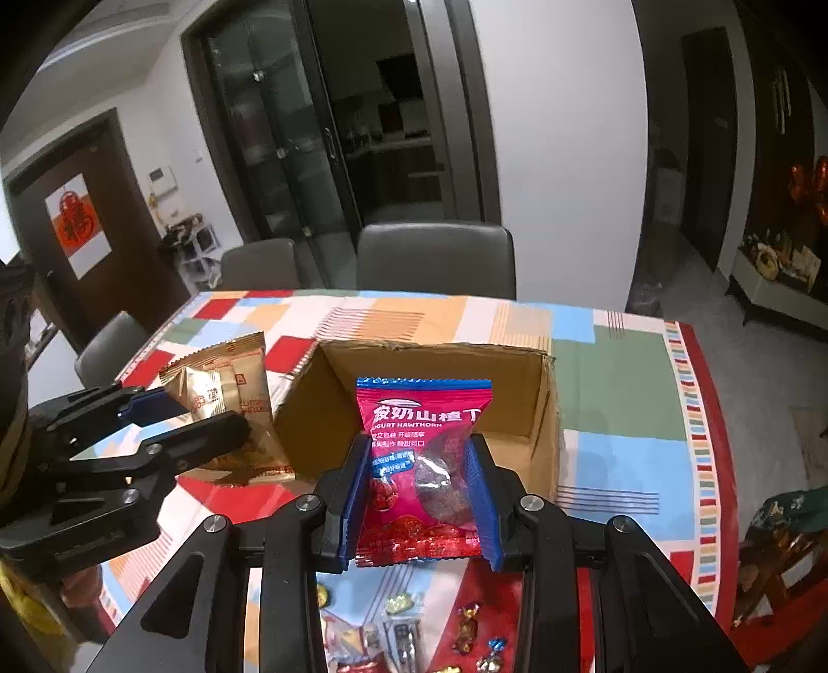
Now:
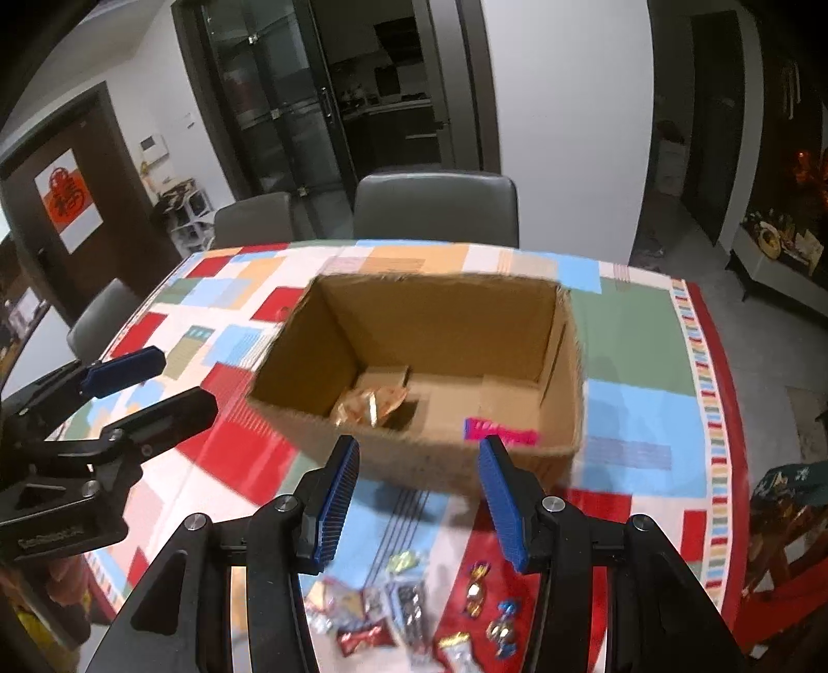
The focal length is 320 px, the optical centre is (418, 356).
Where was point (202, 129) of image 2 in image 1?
[209, 164]
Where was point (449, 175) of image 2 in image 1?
[448, 226]
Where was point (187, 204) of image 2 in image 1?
[195, 239]
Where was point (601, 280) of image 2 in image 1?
[595, 329]
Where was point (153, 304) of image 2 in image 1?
[161, 342]
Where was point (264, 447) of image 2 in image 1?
[270, 495]
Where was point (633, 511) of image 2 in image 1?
hidden
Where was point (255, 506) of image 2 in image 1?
hidden
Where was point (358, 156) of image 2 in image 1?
[362, 195]
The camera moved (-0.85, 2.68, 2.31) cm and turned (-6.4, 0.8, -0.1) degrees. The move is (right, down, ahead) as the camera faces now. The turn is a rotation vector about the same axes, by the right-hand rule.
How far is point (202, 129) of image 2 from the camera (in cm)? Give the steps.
In image 1: (209, 164)
Lens distortion: too large to triangulate
Depth ≈ 117.6 cm
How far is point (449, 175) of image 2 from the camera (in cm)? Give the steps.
In image 1: (448, 226)
Lens distortion: too large to triangulate
Depth ≈ 57.0 cm
